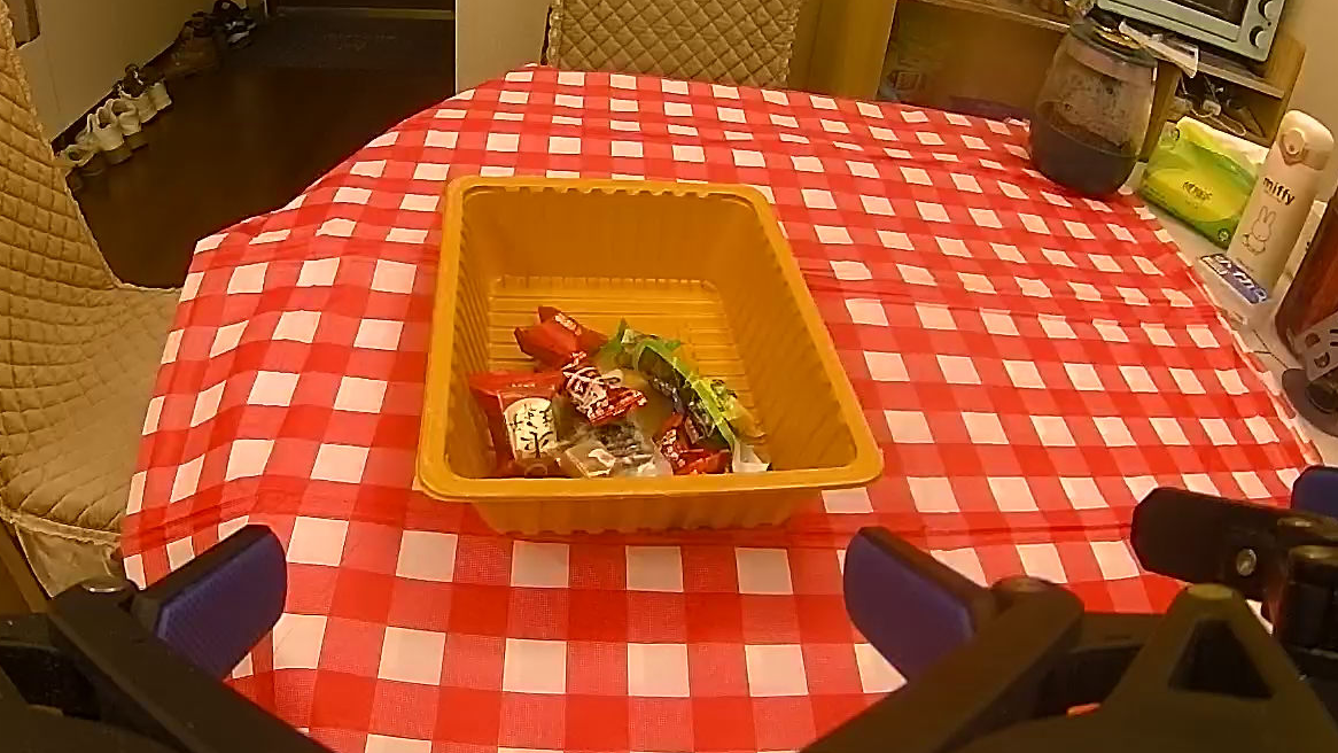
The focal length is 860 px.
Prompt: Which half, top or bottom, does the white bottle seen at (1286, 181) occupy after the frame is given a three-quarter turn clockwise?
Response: top

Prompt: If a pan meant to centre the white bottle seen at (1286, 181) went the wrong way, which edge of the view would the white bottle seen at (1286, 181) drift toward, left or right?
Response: right

